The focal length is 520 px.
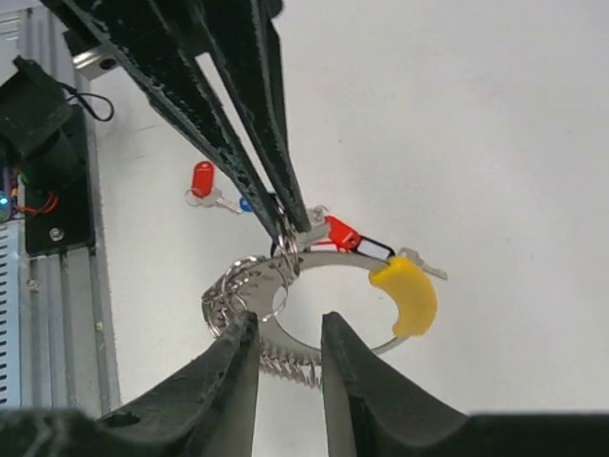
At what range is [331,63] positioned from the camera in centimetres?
65.9

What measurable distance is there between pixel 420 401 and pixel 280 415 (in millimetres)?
382

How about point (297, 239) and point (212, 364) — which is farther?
point (297, 239)

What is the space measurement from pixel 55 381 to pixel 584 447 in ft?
1.670

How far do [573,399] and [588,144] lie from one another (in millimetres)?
291

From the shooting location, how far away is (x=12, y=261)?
1.727ft

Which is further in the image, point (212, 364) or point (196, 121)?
point (196, 121)

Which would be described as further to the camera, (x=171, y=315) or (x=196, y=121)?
(x=171, y=315)

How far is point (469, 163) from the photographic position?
573 mm

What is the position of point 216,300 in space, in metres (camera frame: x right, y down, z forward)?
(-0.034, 0.028, 0.201)

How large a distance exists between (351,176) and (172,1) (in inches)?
17.40

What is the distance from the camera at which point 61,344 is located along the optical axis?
1.567ft

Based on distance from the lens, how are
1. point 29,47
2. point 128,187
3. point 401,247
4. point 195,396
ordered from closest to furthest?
point 195,396
point 401,247
point 128,187
point 29,47

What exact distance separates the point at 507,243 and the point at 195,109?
443 mm

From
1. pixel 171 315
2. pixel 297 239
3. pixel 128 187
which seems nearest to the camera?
pixel 297 239

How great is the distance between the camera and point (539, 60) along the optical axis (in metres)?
0.652

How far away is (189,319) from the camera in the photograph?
19.11 inches

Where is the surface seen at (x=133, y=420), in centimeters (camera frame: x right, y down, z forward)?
(-2.4, 2.7, 7.1)

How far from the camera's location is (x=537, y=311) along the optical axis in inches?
18.97

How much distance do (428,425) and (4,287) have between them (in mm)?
546

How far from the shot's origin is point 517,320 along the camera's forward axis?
1.567 feet

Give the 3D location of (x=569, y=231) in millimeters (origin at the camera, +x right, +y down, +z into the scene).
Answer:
(267, 3, 526)

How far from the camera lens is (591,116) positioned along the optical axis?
0.604 m
